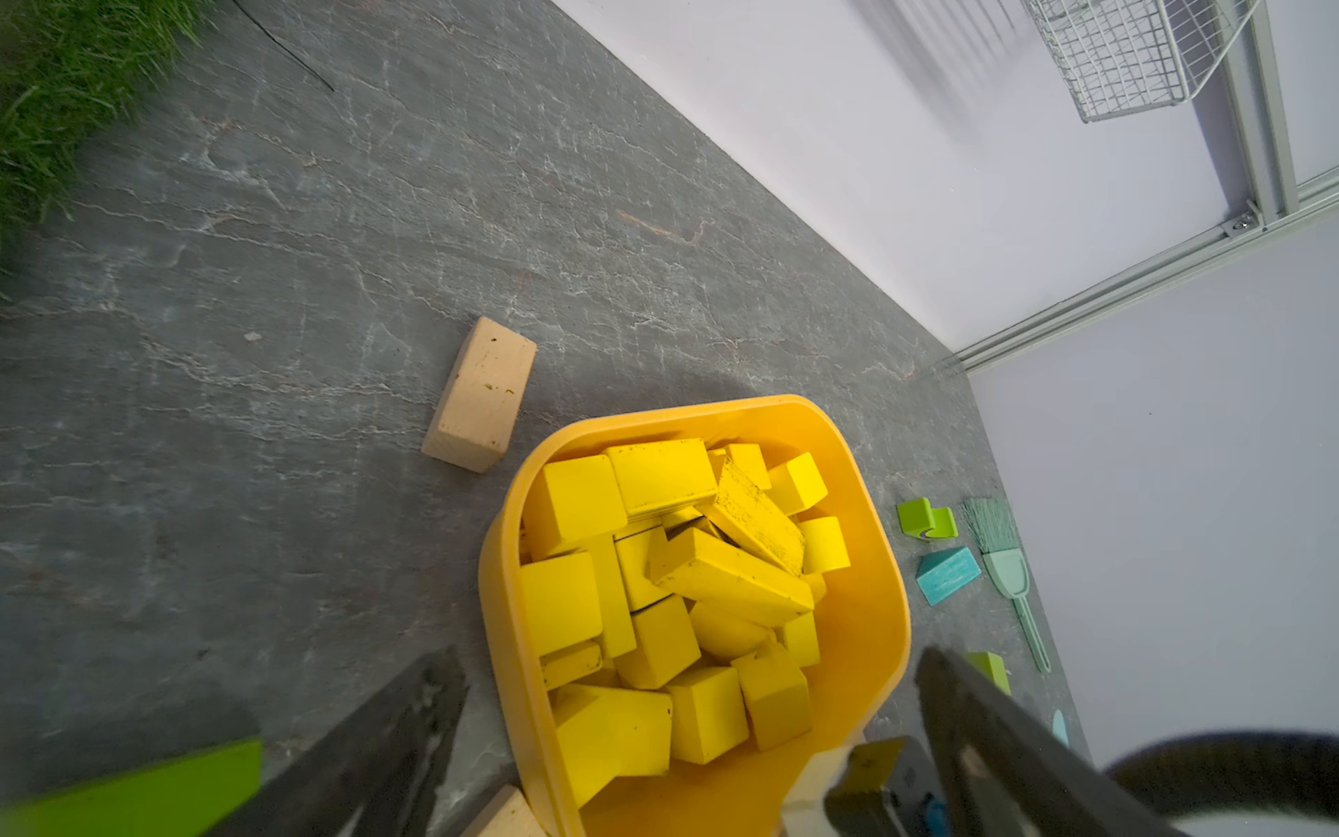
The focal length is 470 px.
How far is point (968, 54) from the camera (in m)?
0.487
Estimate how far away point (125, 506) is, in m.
0.151
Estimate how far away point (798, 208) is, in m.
0.610
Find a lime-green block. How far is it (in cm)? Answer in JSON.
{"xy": [164, 800], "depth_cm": 11.8}
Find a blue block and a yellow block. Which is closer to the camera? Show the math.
Blue block: at (950, 570), depth ≈ 44.3 cm
Yellow block: at (708, 699), depth ≈ 22.1 cm
Depths: 22.1 < 44.3
Closer to the camera: yellow block
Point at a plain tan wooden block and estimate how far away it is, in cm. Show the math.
Pixel: (471, 425)
Edges: (457, 465), (509, 330)
Span in the image = √((509 − 457)² + (465 − 330)²) = 145 px
Actual span ≈ 6.4 cm
Distance from the camera = focal length × actual span ÷ span in the image = 470 × 6.4 ÷ 145 = 20.7 cm
